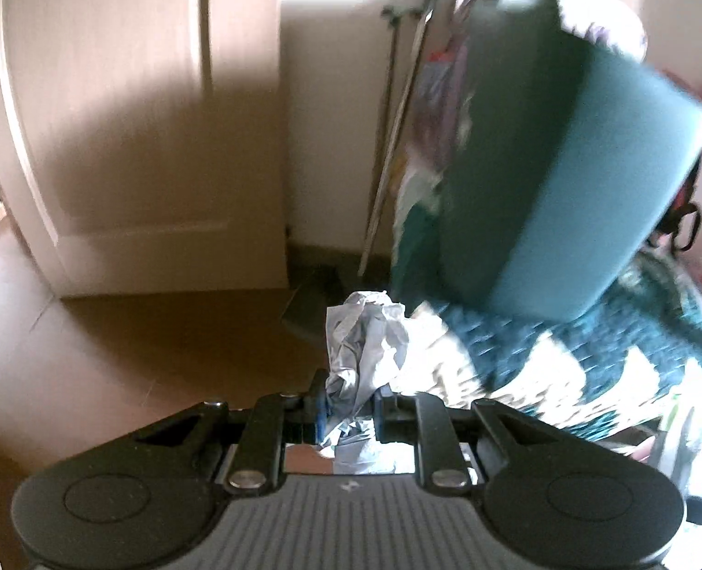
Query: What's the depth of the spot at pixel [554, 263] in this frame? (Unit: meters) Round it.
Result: 0.28 meters
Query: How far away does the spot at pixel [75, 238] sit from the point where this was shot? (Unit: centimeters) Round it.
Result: 68 centimeters
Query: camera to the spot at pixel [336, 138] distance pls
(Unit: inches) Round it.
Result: 28 inches
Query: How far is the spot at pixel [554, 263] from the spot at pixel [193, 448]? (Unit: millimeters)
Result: 321 millimeters
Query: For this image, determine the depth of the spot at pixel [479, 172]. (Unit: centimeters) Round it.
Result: 28 centimeters
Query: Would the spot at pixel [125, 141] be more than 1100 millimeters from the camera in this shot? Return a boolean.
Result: False
